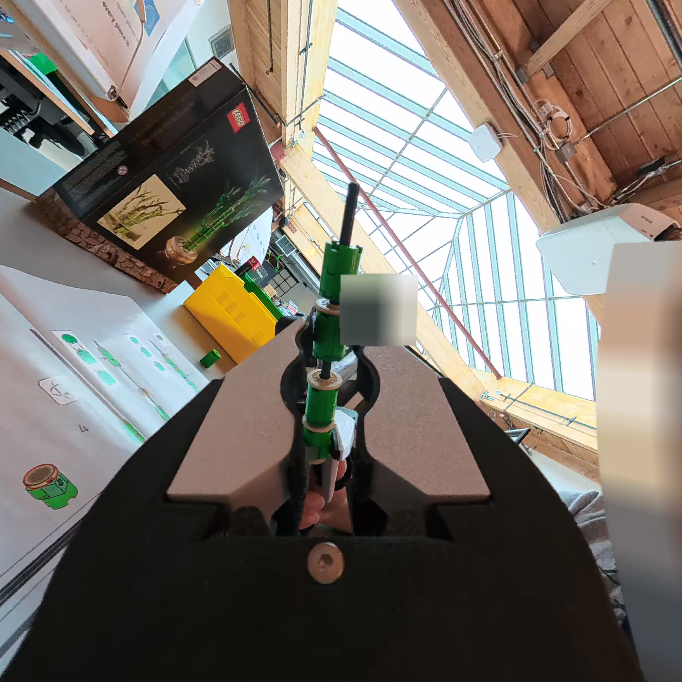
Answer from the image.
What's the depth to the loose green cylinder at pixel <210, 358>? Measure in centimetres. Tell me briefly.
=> Close to 41.7 cm.
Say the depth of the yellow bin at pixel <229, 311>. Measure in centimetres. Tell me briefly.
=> The camera is 56.1 cm from the yellow bin at pixel <229, 311>.
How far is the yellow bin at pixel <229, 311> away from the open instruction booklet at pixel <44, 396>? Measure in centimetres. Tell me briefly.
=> They're about 42.8 cm apart.
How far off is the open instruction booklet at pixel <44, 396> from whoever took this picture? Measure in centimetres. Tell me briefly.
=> Its depth is about 14.5 cm.
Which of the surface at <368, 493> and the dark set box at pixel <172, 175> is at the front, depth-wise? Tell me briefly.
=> The surface at <368, 493> sits closer.
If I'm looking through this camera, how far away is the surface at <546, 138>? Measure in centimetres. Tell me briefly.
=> About 237.5 cm.
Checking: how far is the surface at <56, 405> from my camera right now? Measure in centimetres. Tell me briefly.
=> About 14.7 cm from the camera.
